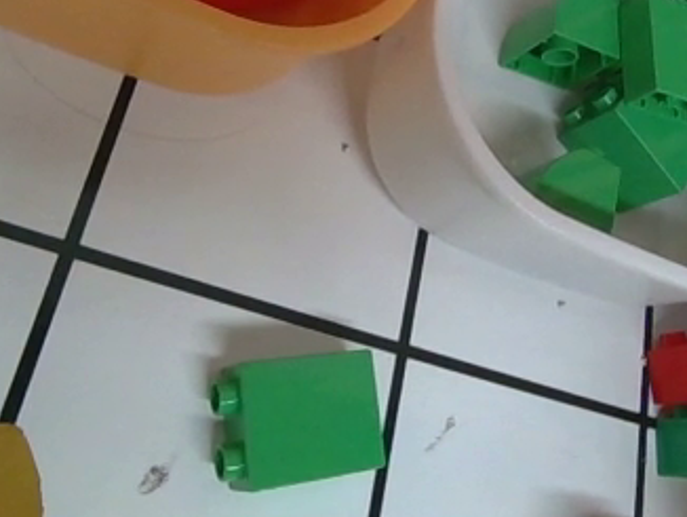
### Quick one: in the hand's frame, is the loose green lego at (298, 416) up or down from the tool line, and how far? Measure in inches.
The gripper should go 3.2 inches down.

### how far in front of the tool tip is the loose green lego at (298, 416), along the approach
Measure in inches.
3.7 inches along the approach axis.

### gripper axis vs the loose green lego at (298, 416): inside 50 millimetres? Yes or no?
No.

